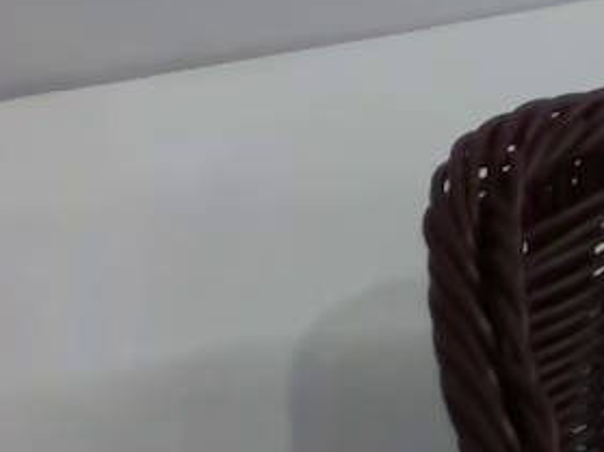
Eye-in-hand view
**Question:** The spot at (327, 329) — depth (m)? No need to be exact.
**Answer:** It's roughly 0.37 meters from the lens.

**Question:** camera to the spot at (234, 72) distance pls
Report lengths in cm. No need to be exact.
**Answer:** It's 44 centimeters away.

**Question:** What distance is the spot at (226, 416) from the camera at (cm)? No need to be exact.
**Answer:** That's 35 centimeters.

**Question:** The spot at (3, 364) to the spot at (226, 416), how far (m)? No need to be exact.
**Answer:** Close to 0.06 meters.

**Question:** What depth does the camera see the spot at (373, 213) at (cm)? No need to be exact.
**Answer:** Depth: 40 centimeters.

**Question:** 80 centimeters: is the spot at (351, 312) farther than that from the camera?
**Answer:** No.

